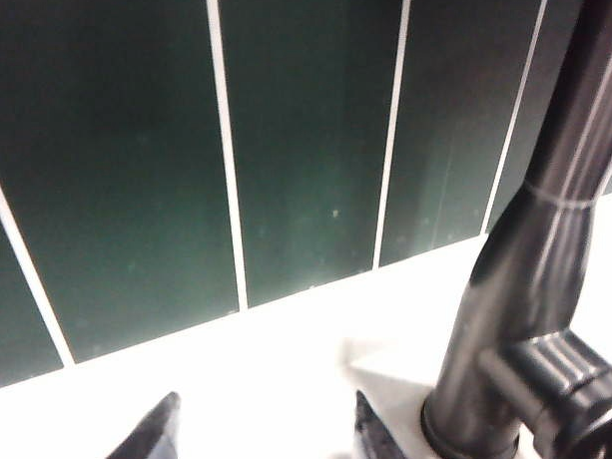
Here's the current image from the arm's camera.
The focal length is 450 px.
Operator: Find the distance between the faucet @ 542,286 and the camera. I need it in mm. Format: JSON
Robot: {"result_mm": 164}
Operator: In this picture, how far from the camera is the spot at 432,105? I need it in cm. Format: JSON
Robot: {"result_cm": 21.3}
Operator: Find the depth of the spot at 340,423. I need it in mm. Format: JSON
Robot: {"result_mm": 237}
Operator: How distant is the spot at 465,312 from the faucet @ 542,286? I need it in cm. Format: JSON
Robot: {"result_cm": 3.4}
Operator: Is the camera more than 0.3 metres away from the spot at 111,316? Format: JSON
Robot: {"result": false}
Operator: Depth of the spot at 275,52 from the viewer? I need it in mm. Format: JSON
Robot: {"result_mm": 167}
